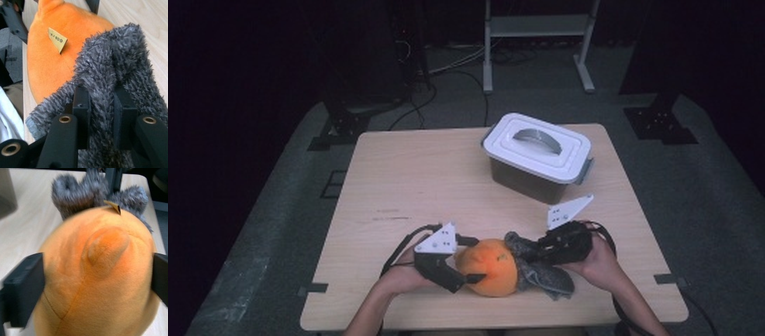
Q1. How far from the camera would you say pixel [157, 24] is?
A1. 10.4 inches, roughly.

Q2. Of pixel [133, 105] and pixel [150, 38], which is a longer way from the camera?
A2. Pixel [150, 38] lies farther out.

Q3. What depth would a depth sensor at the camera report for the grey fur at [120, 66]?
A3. Looks like 3.5 inches.

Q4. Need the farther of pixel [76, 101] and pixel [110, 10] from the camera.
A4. Pixel [110, 10], it's more distant.

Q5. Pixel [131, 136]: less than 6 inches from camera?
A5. yes

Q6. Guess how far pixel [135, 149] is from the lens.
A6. Close to 2.7 inches.

